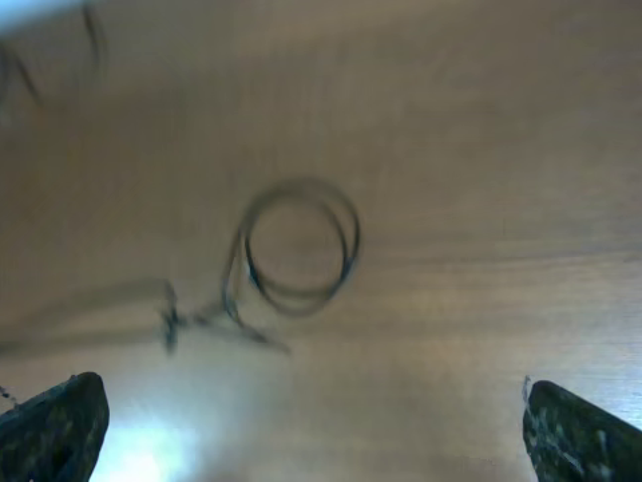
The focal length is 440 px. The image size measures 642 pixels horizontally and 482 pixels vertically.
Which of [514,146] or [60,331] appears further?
[60,331]

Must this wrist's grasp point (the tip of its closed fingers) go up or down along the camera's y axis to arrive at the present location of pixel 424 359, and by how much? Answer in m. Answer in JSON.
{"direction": "down", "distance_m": 0.085}

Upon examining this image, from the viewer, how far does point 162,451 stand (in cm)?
53.6

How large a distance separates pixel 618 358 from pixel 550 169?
18.1cm

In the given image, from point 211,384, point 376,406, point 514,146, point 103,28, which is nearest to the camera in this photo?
point 514,146

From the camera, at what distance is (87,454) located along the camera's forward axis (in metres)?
0.087

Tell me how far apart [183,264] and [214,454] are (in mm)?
229

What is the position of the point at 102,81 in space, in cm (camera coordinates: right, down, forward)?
(-28.9, -21.1, 56.8)

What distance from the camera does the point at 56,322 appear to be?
589 millimetres

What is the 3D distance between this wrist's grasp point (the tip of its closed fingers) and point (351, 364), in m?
0.382

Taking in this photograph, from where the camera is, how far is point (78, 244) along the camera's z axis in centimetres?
57.8

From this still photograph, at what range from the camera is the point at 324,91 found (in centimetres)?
47.4

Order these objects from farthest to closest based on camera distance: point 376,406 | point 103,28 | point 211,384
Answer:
point 103,28 > point 211,384 > point 376,406

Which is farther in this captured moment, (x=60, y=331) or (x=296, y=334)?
(x=60, y=331)

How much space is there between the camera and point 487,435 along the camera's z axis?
422 millimetres

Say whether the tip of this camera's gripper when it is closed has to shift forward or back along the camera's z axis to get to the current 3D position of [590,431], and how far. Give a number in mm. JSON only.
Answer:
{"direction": "back", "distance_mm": 22}

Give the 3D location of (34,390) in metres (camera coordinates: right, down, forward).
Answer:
(-0.401, 0.208, 0.601)

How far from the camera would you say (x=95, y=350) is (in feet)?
1.865

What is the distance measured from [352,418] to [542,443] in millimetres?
404

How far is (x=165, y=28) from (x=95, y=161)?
19.3 cm

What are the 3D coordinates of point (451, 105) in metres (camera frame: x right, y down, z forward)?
(0.130, -0.136, 0.433)

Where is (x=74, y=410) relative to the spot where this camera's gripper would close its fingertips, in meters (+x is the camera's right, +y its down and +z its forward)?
(-0.047, -0.002, -0.013)

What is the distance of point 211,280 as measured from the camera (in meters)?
0.515

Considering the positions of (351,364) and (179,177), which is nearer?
(351,364)

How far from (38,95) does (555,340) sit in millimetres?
713

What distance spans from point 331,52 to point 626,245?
0.347 meters

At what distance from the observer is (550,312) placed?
405 millimetres
